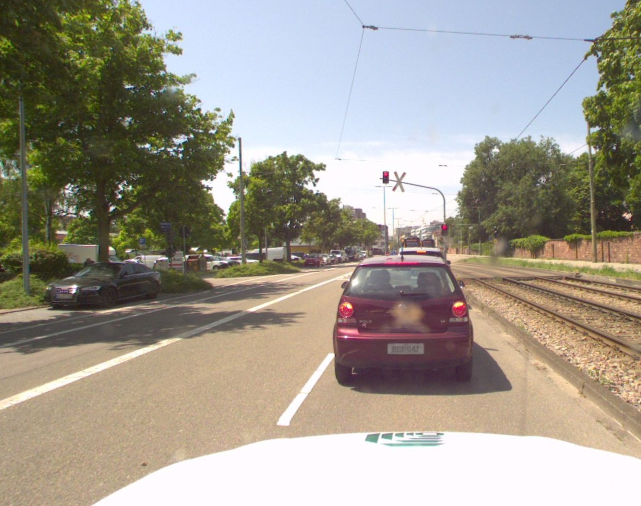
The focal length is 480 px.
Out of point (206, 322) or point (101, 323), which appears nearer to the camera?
point (206, 322)

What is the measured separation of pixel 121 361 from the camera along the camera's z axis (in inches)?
291

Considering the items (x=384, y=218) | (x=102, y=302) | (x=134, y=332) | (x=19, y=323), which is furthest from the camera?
(x=384, y=218)

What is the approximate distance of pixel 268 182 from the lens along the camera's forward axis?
43.5m

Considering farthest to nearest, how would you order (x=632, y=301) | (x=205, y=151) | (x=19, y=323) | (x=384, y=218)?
(x=384, y=218) → (x=205, y=151) → (x=19, y=323) → (x=632, y=301)

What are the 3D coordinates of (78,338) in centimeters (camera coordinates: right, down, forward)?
(-447, 161, 1014)

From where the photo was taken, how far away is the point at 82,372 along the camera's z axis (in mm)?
6786

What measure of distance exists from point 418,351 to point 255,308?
8765 mm

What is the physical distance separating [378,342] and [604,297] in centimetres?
1135

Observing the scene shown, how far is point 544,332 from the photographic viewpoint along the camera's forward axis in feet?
27.6

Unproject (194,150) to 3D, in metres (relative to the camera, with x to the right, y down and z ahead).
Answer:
(-5.41, -4.59, 23.02)

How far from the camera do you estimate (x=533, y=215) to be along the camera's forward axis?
62.3 meters

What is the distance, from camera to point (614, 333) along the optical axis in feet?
26.0

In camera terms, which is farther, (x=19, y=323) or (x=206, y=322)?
(x=19, y=323)

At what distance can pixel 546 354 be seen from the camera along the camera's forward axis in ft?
20.7

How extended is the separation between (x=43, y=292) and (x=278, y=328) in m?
11.9

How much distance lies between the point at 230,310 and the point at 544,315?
26.2ft

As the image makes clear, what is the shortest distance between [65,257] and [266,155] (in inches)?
816

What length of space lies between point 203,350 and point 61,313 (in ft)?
32.0

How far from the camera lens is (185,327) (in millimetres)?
10504

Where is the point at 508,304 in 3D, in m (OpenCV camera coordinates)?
(5.32, 1.42, 12.95)

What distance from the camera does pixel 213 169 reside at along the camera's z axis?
23605 mm

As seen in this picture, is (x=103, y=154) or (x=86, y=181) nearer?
(x=103, y=154)
